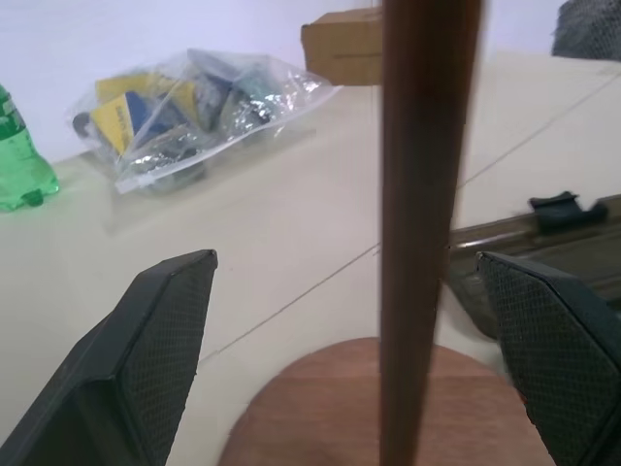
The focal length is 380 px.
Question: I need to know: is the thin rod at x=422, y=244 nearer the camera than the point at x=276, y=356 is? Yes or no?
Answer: yes

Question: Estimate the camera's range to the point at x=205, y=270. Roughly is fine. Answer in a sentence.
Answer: Seen from the camera, the point at x=205, y=270 lies at a depth of 94 millimeters.

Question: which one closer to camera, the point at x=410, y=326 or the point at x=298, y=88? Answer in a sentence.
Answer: Between the point at x=410, y=326 and the point at x=298, y=88, the one closer to the camera is the point at x=410, y=326.

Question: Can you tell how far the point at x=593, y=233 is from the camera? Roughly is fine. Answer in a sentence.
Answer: Measured from the camera, the point at x=593, y=233 is 258 millimeters away.

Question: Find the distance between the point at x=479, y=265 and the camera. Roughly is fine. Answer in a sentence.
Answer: The z-distance from the camera to the point at x=479, y=265 is 100 millimeters.

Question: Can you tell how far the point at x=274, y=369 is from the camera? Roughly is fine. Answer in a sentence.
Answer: The range from the camera to the point at x=274, y=369 is 214 millimeters.

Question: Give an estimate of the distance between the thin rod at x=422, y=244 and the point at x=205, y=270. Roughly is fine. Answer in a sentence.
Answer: The thin rod at x=422, y=244 and the point at x=205, y=270 are 53 millimeters apart.

